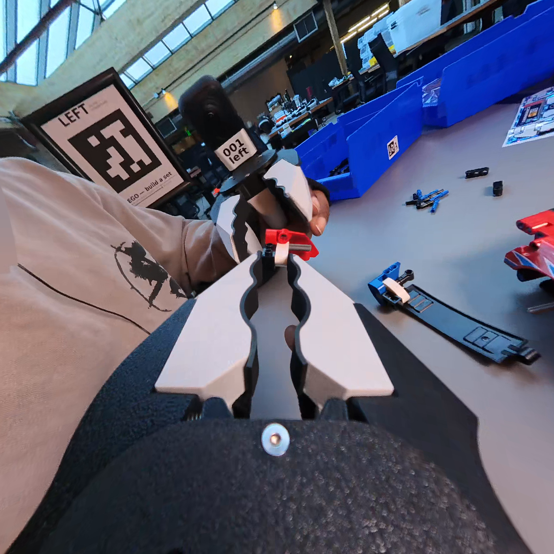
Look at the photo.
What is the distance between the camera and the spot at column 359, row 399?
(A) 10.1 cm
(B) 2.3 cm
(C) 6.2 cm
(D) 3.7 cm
C
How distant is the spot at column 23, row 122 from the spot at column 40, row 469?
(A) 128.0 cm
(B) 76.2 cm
B
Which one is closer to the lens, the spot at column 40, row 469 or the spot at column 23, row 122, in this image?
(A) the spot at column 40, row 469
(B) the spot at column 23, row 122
A
